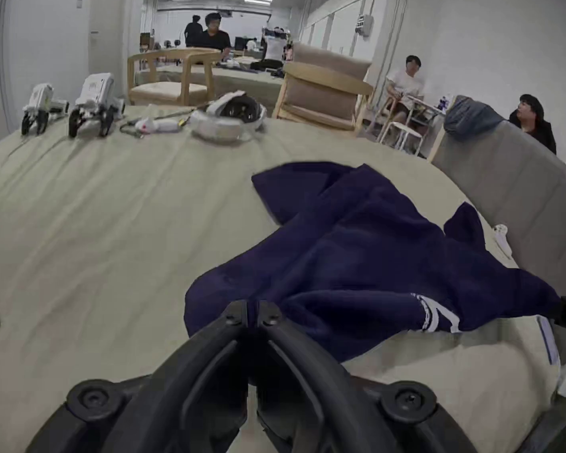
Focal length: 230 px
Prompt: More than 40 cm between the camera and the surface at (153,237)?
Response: no

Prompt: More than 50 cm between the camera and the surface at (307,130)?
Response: yes

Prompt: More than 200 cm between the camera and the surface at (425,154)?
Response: yes

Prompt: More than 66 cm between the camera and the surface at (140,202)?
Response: no

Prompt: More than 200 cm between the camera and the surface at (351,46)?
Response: yes

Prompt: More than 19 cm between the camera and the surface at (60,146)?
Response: yes

